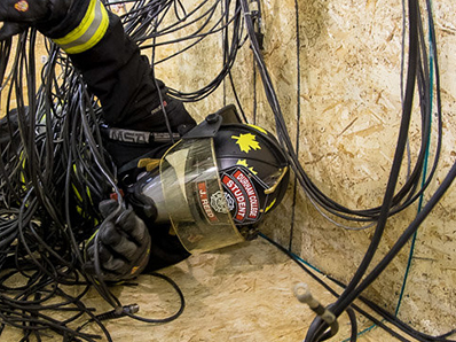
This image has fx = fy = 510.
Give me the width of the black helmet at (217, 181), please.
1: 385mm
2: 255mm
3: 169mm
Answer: 2
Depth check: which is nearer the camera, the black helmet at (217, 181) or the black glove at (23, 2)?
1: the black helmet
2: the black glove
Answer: 2
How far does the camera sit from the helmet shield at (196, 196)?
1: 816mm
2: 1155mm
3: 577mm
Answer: 2
